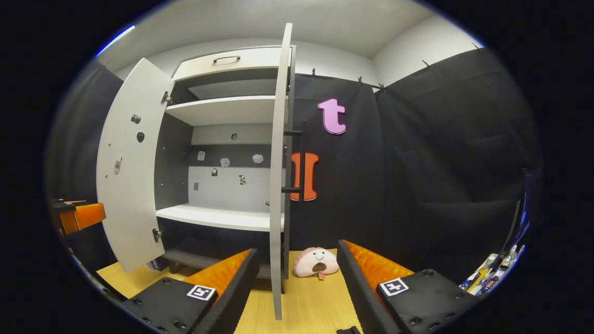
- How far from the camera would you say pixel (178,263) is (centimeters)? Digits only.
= 49.2
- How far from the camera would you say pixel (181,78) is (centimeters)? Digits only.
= 49.8
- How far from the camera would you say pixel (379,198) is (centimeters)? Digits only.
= 101.3
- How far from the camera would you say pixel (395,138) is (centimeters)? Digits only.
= 100.5
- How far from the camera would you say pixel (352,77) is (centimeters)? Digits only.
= 126.0
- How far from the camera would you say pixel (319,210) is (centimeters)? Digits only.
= 98.0
